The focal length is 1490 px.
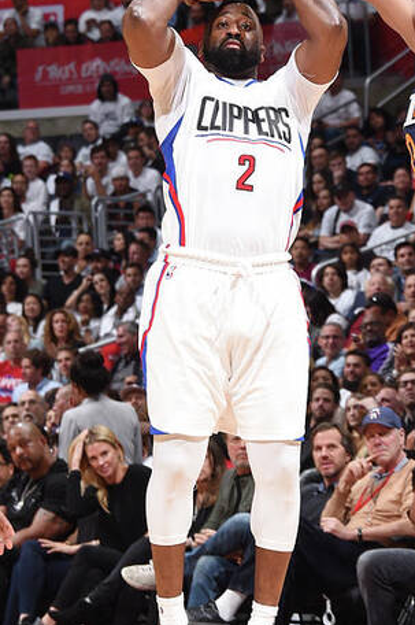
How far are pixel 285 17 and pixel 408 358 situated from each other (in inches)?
274

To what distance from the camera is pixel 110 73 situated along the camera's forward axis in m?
17.9

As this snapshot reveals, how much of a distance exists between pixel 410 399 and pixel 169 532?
408 centimetres

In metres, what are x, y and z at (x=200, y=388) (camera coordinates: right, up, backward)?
(-0.02, -0.26, -5.17)

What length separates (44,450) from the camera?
9942 millimetres

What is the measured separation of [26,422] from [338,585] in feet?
8.81

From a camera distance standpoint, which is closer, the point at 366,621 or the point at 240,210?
the point at 240,210

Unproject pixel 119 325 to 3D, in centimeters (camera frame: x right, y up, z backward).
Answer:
(-73, -11, -1253)

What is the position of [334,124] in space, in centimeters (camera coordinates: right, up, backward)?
(137, 202, -1595)

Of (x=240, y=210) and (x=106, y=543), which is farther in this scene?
(x=106, y=543)

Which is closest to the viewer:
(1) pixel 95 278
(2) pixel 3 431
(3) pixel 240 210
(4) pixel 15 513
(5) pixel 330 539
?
(3) pixel 240 210

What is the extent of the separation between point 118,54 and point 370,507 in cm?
1029

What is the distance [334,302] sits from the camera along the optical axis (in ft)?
40.4

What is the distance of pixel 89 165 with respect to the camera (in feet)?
54.9

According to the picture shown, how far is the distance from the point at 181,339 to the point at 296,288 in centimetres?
49

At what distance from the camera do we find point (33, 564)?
9522 millimetres

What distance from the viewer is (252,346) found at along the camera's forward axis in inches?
204

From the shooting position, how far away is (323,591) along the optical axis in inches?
330

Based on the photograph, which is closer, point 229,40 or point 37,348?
point 229,40

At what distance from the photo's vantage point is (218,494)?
9289 millimetres

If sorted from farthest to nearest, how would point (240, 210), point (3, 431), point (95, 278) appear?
point (95, 278) > point (3, 431) > point (240, 210)

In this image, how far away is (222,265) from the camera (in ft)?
17.1

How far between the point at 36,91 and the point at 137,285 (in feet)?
19.3
